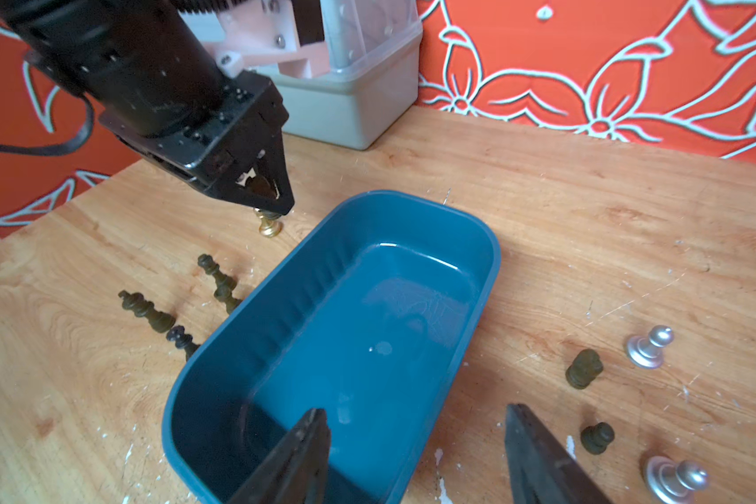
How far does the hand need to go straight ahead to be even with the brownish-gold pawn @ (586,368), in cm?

9.6 cm

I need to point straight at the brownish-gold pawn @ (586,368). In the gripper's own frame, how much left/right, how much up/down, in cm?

right: 12.2 cm and down: 7.9 cm

